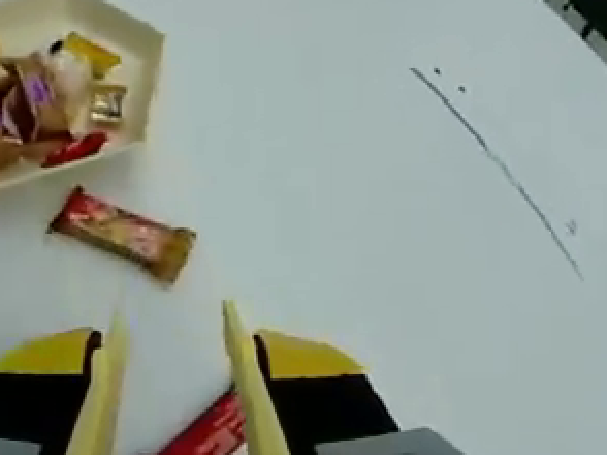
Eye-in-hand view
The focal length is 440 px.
From where this photo was taken, how far away is pixel (370, 58)? Measure in mm.
429

Which lies at the greater depth: pixel (164, 125) or pixel (294, 25)?
pixel (294, 25)

Guess how far pixel (335, 65) is from the lens. Measure in mm.
404

In this image, which is closer: pixel (52, 365) or pixel (263, 226)?
pixel (52, 365)

